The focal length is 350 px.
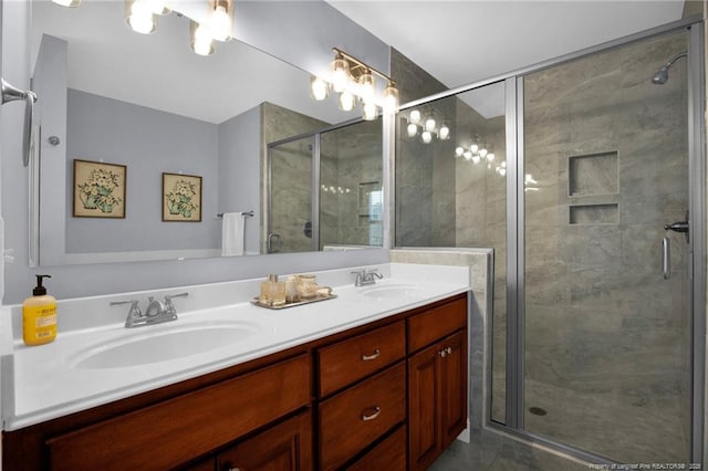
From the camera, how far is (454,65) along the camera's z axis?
107 inches

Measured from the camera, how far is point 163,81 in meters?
1.29

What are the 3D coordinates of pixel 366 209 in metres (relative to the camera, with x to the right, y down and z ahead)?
(0.08, -0.17, 2.28)

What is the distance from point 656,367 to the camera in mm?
1882

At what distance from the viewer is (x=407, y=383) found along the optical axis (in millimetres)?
1391

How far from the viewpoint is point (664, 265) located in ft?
5.77

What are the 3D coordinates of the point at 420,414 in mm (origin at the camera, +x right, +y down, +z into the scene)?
(282, 753, 1471)

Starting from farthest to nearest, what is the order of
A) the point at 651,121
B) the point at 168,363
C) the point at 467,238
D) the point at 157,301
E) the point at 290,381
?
the point at 467,238 → the point at 651,121 → the point at 157,301 → the point at 290,381 → the point at 168,363

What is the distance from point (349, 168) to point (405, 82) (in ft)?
3.02

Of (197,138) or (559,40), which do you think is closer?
(197,138)

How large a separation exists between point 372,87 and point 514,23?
1000mm

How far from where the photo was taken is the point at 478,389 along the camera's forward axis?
6.36ft

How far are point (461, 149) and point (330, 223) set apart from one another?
3.96ft

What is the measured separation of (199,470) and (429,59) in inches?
109

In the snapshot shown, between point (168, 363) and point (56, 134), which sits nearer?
point (168, 363)

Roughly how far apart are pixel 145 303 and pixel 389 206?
1.59 metres

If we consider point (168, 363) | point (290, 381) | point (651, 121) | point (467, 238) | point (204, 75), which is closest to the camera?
point (168, 363)

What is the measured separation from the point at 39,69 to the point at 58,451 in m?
1.07

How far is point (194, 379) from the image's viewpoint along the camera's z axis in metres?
0.77

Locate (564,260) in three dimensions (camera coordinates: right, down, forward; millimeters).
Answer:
(1191, 141, 1974)

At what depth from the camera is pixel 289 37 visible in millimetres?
1791

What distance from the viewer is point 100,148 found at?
1146mm
